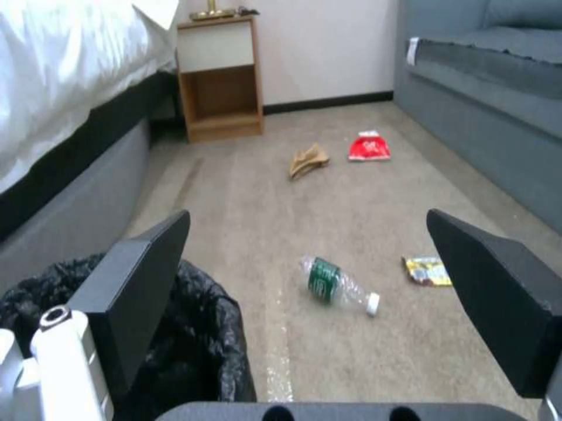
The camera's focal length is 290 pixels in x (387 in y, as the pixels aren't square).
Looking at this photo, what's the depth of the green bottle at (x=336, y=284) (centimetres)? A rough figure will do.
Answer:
That's 60 centimeters.
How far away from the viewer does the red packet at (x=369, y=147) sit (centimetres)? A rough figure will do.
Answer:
About 116 centimeters.
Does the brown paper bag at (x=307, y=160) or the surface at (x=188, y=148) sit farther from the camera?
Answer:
Probably the surface at (x=188, y=148).
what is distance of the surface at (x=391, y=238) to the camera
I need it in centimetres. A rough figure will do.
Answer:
It's roughly 77 centimeters from the lens.
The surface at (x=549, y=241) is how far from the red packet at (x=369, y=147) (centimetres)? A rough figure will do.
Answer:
approx 61 centimeters
